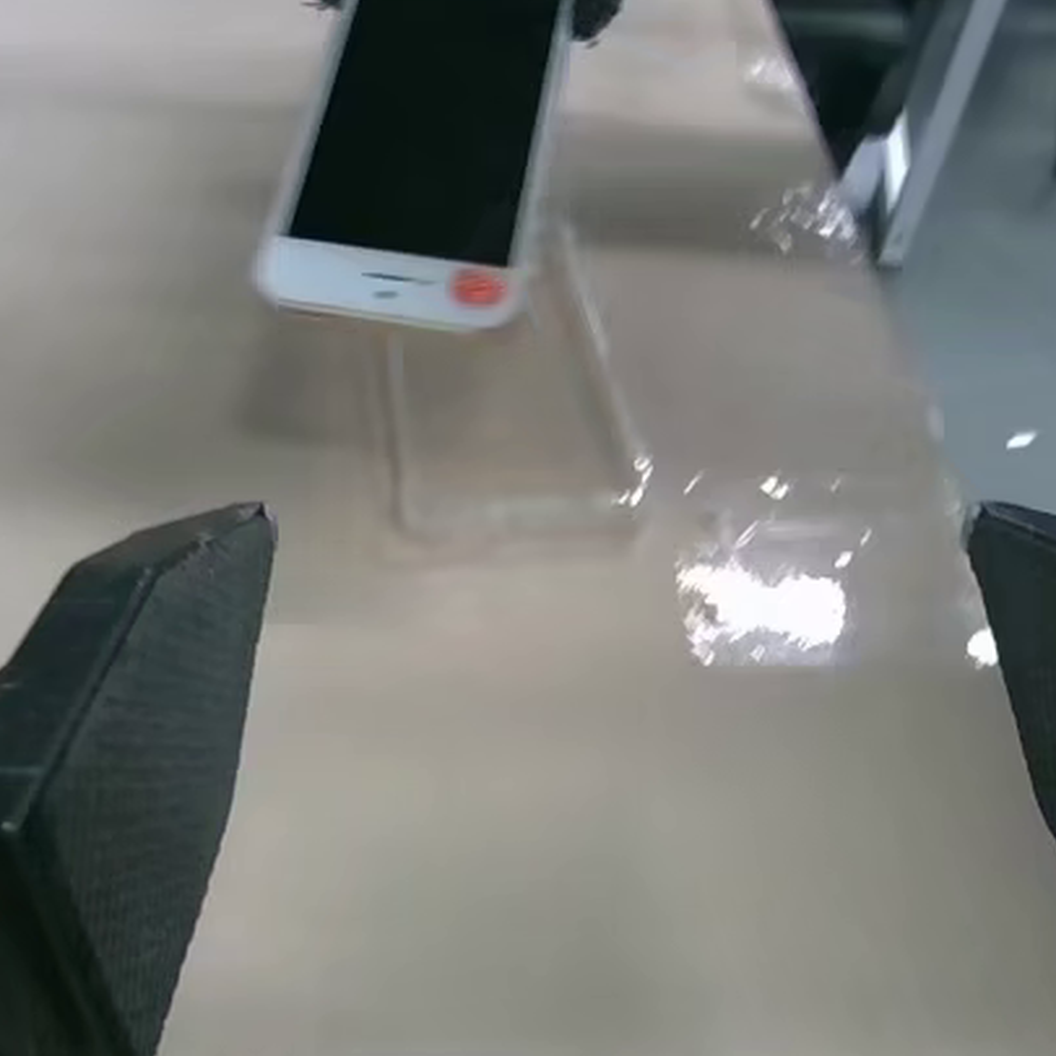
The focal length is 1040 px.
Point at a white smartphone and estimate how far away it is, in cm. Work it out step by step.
Pixel: (404, 214)
Edge pixels: (312, 107), (548, 150)
Size in the image = sqrt((548 - 312)^2 + (150 - 107)^2) = 240 px
Physical size ≈ 5.2 cm
Depth = focal length * physical size / size in the image = 1040 * 5.2 / 240 = 22.5 cm
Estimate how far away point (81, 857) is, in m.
0.06
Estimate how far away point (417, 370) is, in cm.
26.1
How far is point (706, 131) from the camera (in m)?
0.36
